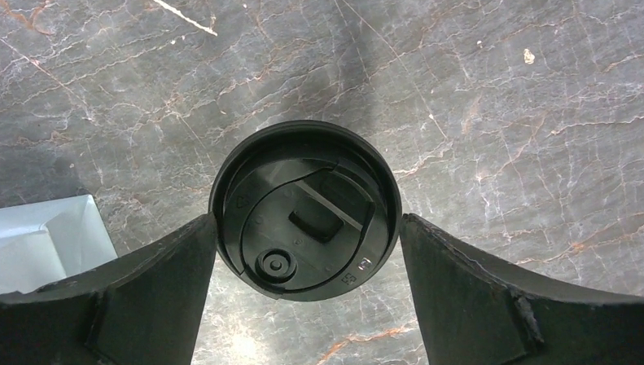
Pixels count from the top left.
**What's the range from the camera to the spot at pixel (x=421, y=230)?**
123 mm.

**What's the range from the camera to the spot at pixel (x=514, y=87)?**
237 mm.

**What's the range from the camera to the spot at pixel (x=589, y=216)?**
273 mm.

